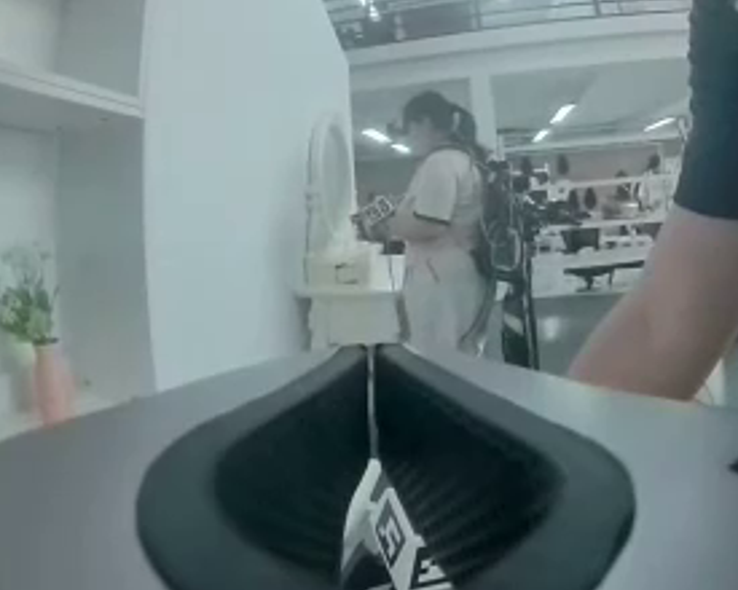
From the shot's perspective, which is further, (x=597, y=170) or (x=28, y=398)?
(x=597, y=170)

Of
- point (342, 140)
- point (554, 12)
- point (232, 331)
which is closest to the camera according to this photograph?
point (232, 331)

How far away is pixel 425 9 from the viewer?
3591 millimetres

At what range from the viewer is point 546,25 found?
3373 mm

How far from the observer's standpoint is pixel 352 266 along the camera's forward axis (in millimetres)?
1977

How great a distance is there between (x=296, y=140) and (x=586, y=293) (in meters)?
5.03

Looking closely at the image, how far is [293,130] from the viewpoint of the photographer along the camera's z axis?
1865mm

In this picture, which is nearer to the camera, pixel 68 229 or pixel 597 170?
pixel 68 229

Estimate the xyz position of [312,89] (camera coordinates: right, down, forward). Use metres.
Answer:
(-0.342, -1.204, 2.170)

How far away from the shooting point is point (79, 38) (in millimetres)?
553

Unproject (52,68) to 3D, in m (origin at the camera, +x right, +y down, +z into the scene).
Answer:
(-0.626, -0.392, 0.572)

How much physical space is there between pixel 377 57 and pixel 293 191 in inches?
115.67

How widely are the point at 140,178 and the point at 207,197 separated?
589mm

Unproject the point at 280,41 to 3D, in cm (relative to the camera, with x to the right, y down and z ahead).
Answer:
(-44.1, -120.6, 166.1)

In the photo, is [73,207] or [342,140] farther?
[342,140]

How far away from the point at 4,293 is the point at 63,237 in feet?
0.68

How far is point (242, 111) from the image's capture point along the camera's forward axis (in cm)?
133.9

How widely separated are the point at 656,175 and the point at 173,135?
601.8 cm

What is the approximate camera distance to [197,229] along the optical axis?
1100 mm

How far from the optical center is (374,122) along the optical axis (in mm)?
4142

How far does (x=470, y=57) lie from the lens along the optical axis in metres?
3.69

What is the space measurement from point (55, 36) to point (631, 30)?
4.88 metres

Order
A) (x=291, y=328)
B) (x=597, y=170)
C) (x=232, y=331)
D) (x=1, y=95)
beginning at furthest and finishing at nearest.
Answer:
(x=597, y=170) > (x=291, y=328) > (x=232, y=331) > (x=1, y=95)
